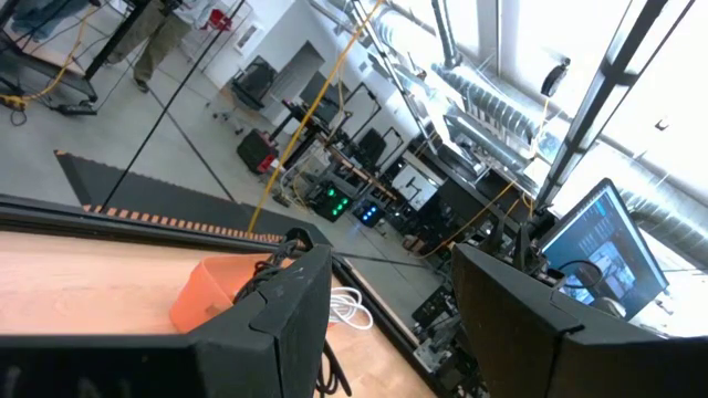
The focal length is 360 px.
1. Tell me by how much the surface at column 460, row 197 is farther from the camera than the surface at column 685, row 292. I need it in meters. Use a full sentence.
Subtracting the depth of the surface at column 685, row 292 from that of the surface at column 460, row 197 gives 1.67m.
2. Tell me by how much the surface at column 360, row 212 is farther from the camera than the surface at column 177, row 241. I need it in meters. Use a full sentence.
Subtracting the depth of the surface at column 177, row 241 from that of the surface at column 360, row 212 gives 4.69m.
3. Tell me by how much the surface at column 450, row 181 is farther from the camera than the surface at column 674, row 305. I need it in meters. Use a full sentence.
Subtracting the depth of the surface at column 674, row 305 from that of the surface at column 450, row 181 gives 1.68m.
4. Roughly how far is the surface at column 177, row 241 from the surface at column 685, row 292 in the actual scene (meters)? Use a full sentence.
Going straight from the surface at column 177, row 241 to the surface at column 685, row 292 covers 4.43m.
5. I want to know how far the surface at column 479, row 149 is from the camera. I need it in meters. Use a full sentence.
The camera sees the surface at column 479, row 149 at a depth of 4.95m.
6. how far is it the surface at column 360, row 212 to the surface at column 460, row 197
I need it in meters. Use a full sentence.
The segment joining the surface at column 360, row 212 and the surface at column 460, row 197 has a length of 1.42m.
